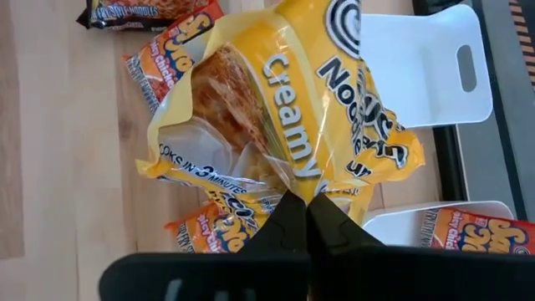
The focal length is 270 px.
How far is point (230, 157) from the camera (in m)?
0.106
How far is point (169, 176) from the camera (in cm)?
11.4
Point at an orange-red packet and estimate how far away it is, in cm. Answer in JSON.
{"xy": [456, 229], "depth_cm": 31.0}
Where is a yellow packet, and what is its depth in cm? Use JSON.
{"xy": [276, 99], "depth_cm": 9.1}
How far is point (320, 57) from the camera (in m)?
0.092
